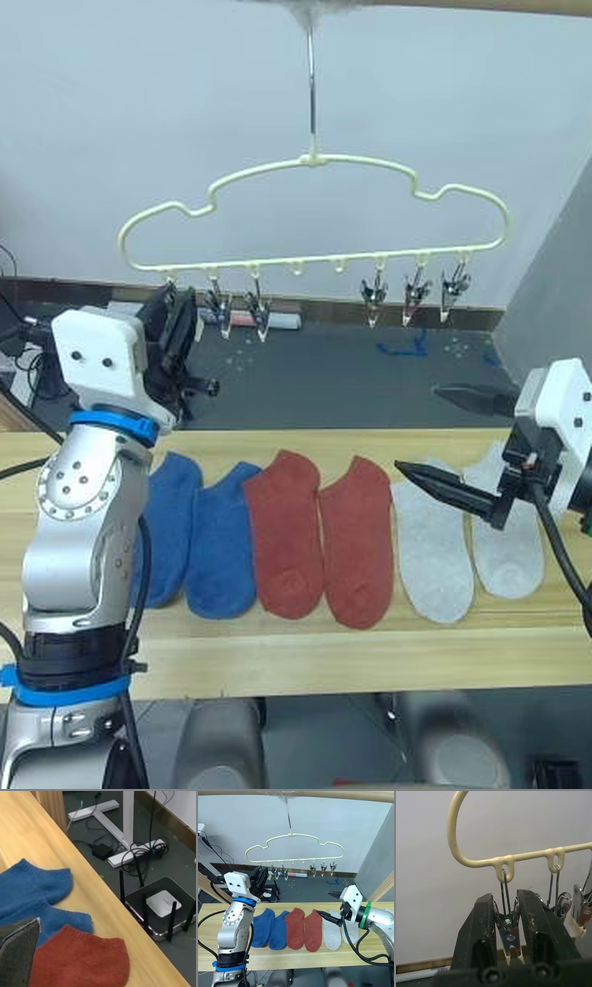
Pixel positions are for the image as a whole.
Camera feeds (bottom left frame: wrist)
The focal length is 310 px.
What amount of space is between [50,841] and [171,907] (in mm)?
679

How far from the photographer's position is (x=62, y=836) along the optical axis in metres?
0.503

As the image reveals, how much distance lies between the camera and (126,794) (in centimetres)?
130.6

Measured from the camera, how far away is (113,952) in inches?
13.11

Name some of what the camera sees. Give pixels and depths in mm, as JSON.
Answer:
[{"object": "black router", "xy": [164, 905], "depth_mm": 1193}]

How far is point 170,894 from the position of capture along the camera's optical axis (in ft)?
4.044

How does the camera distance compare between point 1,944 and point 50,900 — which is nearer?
point 1,944

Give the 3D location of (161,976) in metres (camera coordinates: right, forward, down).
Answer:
(0.065, 0.311, 0.089)

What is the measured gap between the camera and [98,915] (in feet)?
1.234

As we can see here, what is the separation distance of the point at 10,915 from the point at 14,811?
0.271 meters

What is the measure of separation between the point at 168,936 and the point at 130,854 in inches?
18.43

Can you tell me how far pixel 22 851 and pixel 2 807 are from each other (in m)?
0.160

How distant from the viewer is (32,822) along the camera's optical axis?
0.542 metres

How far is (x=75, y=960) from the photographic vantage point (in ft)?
1.073

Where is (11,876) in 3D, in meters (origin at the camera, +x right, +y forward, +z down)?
(-0.118, 0.430, -0.018)

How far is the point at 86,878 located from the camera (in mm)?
425

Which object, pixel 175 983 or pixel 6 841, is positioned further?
pixel 6 841
